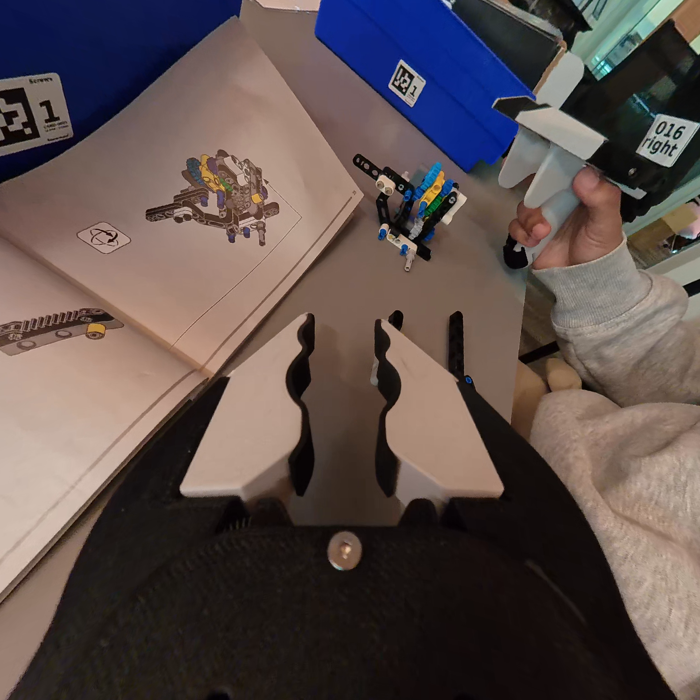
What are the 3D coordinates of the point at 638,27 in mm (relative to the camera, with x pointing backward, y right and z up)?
(-3516, 3450, 3865)

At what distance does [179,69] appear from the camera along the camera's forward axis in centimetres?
16.6

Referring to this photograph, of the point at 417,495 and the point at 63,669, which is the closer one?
the point at 63,669

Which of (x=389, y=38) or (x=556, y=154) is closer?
(x=556, y=154)

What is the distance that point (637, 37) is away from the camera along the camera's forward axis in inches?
139.32

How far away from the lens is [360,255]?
240mm

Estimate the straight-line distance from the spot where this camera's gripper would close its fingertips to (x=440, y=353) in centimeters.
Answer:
11.2

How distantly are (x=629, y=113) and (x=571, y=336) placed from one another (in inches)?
81.35

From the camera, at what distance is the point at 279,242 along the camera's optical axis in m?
0.194

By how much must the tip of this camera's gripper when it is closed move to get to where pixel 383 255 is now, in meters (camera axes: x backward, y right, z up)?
(-0.101, 0.029, 0.067)

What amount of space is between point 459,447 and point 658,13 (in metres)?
6.232

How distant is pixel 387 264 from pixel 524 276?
22.3 cm

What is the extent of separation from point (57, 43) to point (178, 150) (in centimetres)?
5.5

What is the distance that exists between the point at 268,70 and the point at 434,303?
20.0 centimetres

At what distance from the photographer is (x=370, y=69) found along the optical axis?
375 millimetres

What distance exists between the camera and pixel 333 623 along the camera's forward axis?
0.138 ft

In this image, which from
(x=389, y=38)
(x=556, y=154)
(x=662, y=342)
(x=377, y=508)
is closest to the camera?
(x=377, y=508)

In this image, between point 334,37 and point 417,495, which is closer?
point 417,495

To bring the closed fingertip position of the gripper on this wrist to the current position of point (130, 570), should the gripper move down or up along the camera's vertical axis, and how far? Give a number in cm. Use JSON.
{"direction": "down", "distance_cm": 5.3}

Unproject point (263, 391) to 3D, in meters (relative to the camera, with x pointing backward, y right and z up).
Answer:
(-0.090, -0.026, -0.013)

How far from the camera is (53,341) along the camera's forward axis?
10.9 centimetres

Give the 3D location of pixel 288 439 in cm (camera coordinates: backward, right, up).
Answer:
(-7.4, -1.6, -2.3)

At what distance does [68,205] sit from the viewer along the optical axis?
0.474 feet

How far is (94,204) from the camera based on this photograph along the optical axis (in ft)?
0.493

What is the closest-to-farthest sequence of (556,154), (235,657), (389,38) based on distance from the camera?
(235,657), (556,154), (389,38)

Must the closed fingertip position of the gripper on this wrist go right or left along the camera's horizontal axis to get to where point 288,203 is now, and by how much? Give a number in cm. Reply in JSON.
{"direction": "left", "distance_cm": 4.1}

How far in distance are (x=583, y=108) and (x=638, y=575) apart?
238.6 centimetres
